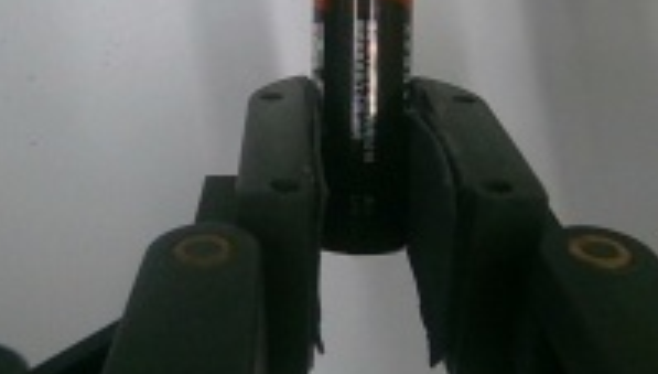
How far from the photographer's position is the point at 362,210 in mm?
99

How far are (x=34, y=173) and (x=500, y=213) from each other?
108 millimetres

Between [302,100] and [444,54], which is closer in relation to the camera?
[302,100]

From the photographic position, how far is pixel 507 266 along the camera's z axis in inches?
3.09

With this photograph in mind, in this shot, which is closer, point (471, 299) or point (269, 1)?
point (471, 299)

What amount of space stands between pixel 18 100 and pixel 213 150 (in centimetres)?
4.2

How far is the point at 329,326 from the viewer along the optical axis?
0.512ft

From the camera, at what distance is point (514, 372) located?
0.083m

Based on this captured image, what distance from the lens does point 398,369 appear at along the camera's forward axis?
0.518 ft

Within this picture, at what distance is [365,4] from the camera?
9.2 centimetres

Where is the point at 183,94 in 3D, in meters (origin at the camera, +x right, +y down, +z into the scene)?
(-0.030, -0.019, 0.148)

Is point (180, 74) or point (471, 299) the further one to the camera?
point (180, 74)

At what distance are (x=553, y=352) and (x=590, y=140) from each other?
0.303 ft

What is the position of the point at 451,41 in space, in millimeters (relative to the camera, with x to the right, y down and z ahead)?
(26, -31, 150)

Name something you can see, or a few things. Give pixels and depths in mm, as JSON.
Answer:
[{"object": "black battery", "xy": [362, 38], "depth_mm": 93}]

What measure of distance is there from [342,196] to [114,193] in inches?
2.72

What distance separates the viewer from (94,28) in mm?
146

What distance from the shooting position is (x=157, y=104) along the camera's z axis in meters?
0.148
